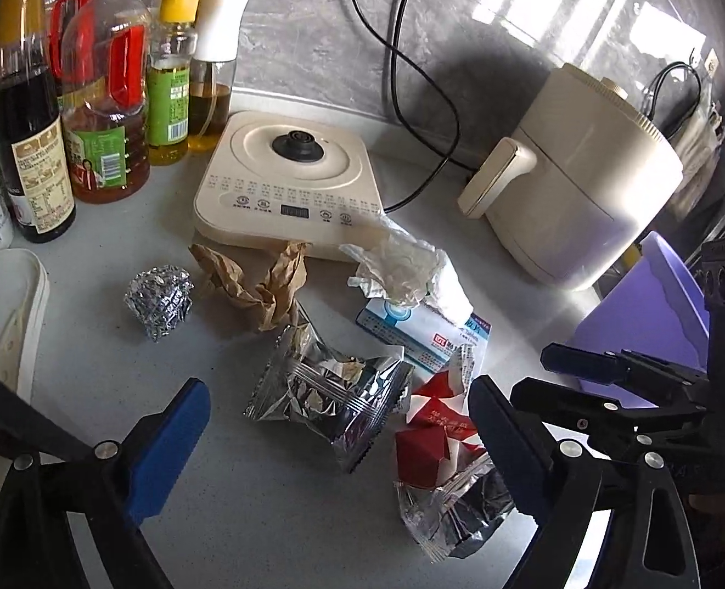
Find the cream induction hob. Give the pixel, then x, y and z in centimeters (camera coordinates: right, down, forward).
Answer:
(288, 183), at (-6.8, -10.3, 29.6)

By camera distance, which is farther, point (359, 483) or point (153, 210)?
point (153, 210)

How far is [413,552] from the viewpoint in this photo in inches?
6.63

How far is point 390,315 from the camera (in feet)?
0.819

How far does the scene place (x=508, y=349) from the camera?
0.309 meters

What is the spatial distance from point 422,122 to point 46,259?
1.584ft

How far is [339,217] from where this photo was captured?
289 mm

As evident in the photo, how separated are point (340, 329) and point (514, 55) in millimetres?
445

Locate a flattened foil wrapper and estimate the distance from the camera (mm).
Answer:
(332, 397), 172 mm

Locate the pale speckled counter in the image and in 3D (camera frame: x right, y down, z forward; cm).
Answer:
(283, 539), at (-4.2, 13.9, 15.1)

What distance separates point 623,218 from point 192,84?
1.636ft

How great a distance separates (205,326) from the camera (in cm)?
21.3

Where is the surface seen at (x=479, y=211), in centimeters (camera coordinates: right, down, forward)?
(14.2, -9.9, 38.1)

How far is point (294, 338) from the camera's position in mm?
199

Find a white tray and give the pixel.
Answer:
[3, 308]

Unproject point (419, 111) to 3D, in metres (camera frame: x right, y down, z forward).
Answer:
(0.085, -0.257, 0.424)

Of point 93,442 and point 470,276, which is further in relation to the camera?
point 470,276

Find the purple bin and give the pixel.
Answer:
(644, 331)

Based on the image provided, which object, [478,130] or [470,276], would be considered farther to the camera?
[478,130]

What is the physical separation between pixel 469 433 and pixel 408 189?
1.017 feet

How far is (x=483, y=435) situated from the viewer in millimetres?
100

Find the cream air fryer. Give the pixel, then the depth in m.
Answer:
[590, 171], 0.289 m

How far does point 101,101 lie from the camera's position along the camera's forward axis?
6.67 inches
